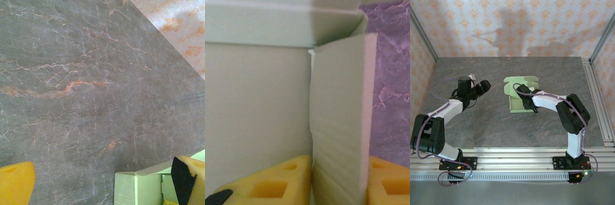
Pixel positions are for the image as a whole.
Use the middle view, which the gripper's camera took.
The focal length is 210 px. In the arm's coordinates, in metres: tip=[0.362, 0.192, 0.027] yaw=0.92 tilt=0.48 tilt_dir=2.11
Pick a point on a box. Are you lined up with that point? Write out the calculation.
Box: pixel (227, 118)
Going straight down, the gripper lands at: (334, 164)
Offset right in the image ~ -0.045 m
Offset up in the image ~ 0.020 m
Image right, in the arm's axes = (cos(yaw), sin(yaw)) = (cos(0.92), sin(0.92)) = (0.606, 0.796)
Image up, in the arm's axes = (-sin(yaw), cos(yaw)) = (-0.796, 0.606)
Move = offset right * image right + offset up * image up = -0.045 * (0.606, 0.796) + 0.020 * (-0.796, 0.606) = (-0.043, -0.024) m
New position = tip + move = (0.362, 0.192) + (-0.043, -0.024) = (0.319, 0.168) m
Distance to move = sqrt((-0.043)**2 + (-0.024)**2) = 0.049 m
Lined up (within 0.02 m)? 0.049 >= 0.02, so no
